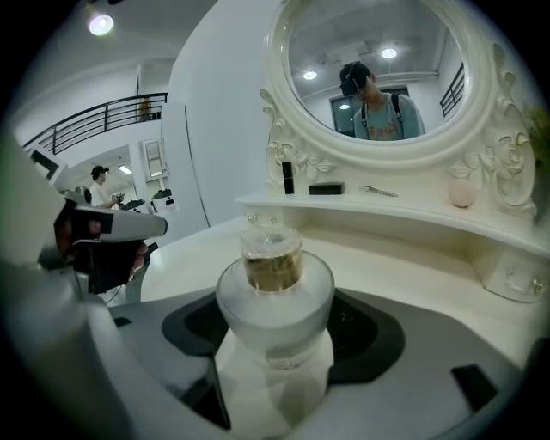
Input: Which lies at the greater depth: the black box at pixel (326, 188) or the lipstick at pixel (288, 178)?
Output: lipstick
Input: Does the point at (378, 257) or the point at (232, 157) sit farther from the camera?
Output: point at (232, 157)
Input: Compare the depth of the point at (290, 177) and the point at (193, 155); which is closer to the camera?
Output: point at (290, 177)
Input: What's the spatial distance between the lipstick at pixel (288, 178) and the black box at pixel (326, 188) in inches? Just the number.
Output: 3.7
